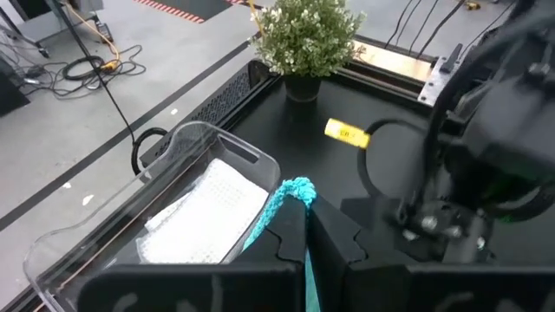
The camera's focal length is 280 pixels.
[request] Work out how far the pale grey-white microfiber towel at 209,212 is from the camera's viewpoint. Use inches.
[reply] 15.8 in
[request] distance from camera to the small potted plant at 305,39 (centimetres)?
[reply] 42.5 cm
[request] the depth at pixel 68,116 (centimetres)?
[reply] 186.3 cm
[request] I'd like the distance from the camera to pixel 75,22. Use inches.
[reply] 98.6 in
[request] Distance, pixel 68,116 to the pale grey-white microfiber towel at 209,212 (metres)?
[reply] 2.001 m
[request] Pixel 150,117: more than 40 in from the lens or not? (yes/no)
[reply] yes
